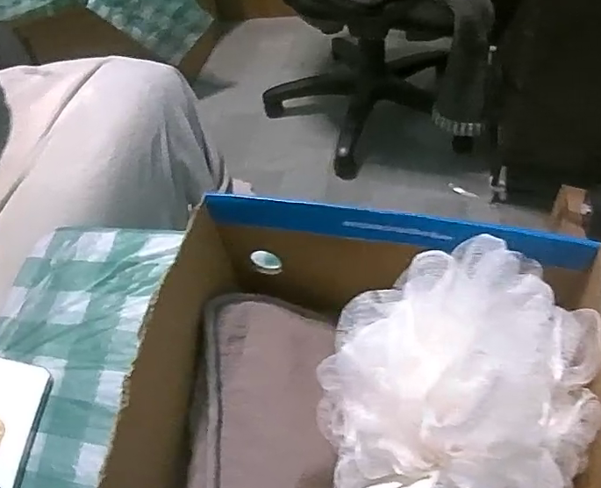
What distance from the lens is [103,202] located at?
90.5 cm

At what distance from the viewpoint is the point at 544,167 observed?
1.17m

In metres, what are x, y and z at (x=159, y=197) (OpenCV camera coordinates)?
(-0.286, -0.102, 1.073)

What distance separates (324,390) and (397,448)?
8.5 cm

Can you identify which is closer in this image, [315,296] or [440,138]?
[315,296]

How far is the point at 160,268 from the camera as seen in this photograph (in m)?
0.42

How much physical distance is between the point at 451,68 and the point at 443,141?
31.6 cm

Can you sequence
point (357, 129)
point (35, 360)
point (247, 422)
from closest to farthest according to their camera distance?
point (247, 422) → point (35, 360) → point (357, 129)

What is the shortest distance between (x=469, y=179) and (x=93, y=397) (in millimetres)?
1206

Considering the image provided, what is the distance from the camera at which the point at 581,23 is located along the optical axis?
83.4 cm

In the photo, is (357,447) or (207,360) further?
(207,360)

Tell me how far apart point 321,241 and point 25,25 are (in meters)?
1.71

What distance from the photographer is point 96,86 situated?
1.03 metres

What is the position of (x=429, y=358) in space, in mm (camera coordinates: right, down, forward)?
(54, 47, 216)

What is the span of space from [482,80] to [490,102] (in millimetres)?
69

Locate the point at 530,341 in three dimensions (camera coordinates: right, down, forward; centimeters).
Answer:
(10.2, 4.1, 22.1)

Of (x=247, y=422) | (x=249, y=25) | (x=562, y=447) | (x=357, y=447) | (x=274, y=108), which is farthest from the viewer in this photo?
(x=249, y=25)

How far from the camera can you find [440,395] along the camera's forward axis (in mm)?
206

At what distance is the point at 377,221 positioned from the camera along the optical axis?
0.951ft

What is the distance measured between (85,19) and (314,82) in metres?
0.75

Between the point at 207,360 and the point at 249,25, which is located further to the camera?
the point at 249,25

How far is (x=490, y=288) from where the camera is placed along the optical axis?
0.22m

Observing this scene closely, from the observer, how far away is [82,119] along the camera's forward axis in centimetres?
97.4
